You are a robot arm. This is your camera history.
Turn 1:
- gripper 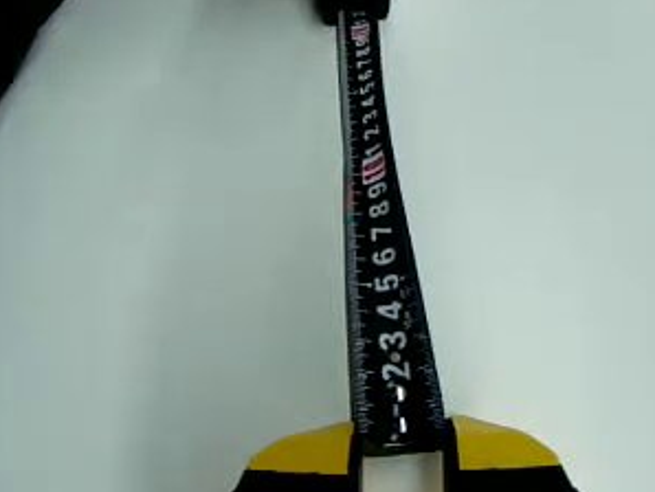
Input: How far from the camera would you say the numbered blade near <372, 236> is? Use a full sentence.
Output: Measured from the camera, the numbered blade near <372, 236> is 6.1 inches away.
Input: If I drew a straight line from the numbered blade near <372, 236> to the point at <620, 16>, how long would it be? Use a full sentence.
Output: The Euclidean distance from the numbered blade near <372, 236> to the point at <620, 16> measures 8.7 inches.
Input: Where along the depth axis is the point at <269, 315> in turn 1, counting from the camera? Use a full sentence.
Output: The point at <269, 315> in turn 1 appears at a camera distance of 6.3 inches.
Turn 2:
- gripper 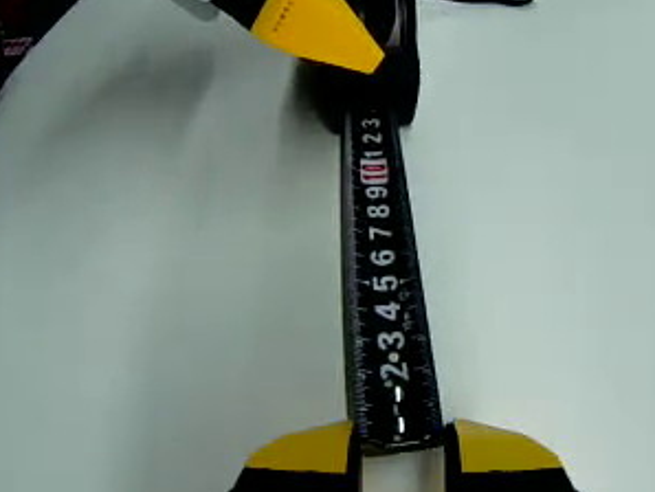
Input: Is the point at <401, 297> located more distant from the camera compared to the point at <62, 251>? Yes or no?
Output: No
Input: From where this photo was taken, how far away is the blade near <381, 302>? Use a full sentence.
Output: From the lens, the blade near <381, 302> is about 5.4 inches away.
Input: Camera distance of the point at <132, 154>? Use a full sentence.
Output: The distance between the camera and the point at <132, 154> comes out to 8.8 inches.
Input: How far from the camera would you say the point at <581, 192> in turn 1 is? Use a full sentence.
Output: The distance between the lens and the point at <581, 192> in turn 1 is 6.3 inches.
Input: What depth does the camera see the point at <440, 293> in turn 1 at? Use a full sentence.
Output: The distance between the lens and the point at <440, 293> in turn 1 is 5.9 inches.
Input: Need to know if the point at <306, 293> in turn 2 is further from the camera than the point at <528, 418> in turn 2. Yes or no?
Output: Yes
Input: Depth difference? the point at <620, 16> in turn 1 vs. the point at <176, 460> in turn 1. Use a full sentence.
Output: Along the optical axis, the point at <620, 16> in turn 1 lies beyond the point at <176, 460> in turn 1 by 3.2 inches.
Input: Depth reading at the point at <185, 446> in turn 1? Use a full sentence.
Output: The depth of the point at <185, 446> in turn 1 is 5.5 inches.
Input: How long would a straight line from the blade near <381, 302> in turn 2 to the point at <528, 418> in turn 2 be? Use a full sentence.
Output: The distance of the blade near <381, 302> in turn 2 from the point at <528, 418> in turn 2 is about 2.3 inches.
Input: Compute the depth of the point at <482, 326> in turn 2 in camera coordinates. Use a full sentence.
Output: From where the picture was taken, the point at <482, 326> in turn 2 is about 5.7 inches away.
